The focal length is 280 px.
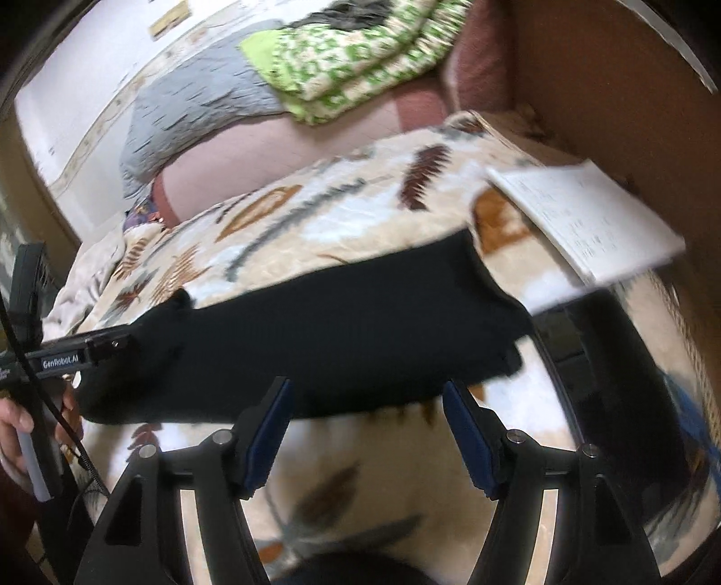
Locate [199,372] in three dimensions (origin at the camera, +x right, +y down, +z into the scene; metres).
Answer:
(-0.145, 0.053, 0.203)

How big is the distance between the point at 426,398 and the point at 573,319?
112 mm

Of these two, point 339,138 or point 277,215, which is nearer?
point 277,215

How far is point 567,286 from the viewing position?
16.8cm

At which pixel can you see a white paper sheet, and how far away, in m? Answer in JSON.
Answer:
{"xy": [586, 216], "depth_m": 0.196}

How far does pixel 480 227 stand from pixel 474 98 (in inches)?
17.09

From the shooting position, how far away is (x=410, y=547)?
10.7cm

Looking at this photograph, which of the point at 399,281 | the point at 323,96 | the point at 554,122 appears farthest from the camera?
the point at 323,96

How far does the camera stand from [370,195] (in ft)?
1.06

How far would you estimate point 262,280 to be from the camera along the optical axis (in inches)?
11.05

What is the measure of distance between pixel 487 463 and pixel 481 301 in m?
0.12

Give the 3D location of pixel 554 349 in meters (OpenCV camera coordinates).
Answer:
(0.115, 0.024, 0.142)

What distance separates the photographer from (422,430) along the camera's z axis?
14.4 centimetres

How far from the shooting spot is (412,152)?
388mm

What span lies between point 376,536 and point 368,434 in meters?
0.06

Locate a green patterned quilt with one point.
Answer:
(352, 59)

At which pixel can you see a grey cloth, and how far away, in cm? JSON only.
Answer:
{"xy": [194, 113], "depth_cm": 42.4}

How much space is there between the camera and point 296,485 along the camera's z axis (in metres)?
0.14

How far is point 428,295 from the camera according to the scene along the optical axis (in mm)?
186

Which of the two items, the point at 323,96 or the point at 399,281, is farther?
the point at 323,96
